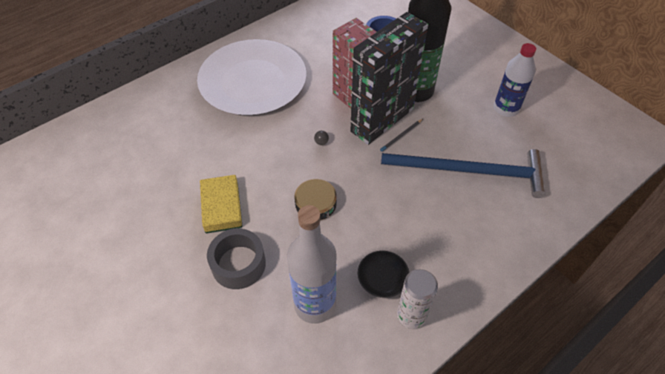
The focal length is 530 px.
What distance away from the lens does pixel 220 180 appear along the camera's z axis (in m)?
1.094

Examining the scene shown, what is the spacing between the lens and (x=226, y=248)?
1.024m

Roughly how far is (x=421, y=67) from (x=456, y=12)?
38.5 cm

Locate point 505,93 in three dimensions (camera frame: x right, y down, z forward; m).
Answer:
(0.386, -0.209, 1.189)

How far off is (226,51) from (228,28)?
9.0 centimetres

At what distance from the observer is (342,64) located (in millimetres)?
1171

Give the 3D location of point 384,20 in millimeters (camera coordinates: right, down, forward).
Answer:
(133, -429, 1377)

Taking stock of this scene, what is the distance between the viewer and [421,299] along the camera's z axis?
836mm

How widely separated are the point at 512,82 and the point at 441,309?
525 millimetres

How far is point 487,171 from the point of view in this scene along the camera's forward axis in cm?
112.1

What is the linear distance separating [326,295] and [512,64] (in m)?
0.650

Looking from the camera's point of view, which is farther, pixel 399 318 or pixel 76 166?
pixel 76 166

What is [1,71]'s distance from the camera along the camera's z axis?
2376 millimetres

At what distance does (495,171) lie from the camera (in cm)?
112.0

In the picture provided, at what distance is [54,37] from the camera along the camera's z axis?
2510 millimetres

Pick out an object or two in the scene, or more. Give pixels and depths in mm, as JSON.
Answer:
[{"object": "plate", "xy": [251, 76], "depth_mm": 1309}, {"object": "box", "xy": [386, 76], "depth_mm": 1057}, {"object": "pencil", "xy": [400, 136], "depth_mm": 1193}, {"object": "bottle", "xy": [516, 81], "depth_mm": 1151}]

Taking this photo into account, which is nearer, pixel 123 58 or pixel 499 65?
pixel 123 58
